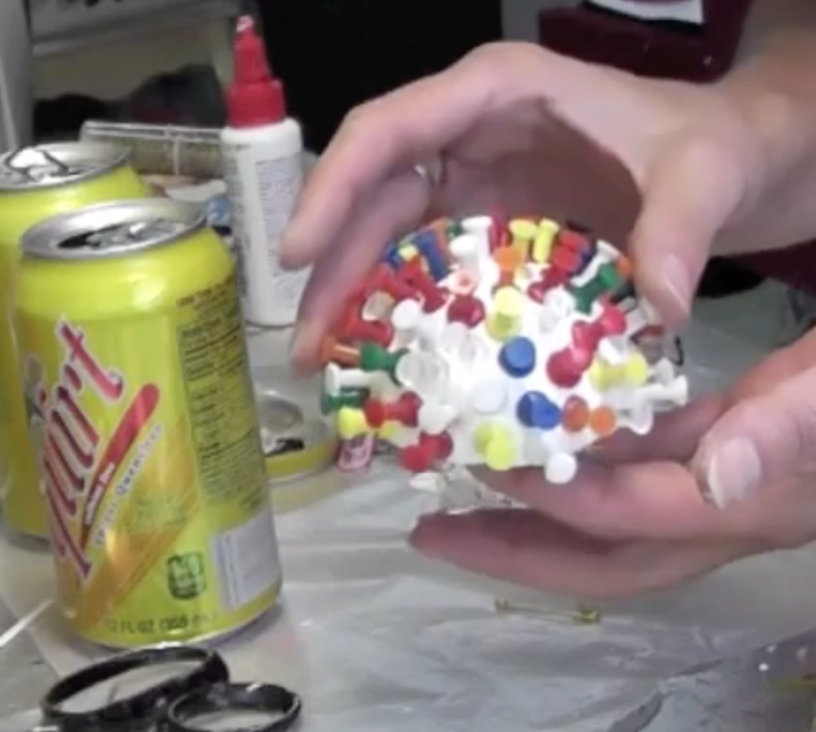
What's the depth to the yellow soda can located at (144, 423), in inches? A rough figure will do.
31
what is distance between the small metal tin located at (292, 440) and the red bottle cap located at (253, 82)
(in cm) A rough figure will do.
16
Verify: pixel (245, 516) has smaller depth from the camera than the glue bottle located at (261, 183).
Yep
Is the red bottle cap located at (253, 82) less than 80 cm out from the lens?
Nope
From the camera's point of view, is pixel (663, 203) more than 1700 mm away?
Nope
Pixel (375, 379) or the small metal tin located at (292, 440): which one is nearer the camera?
pixel (375, 379)
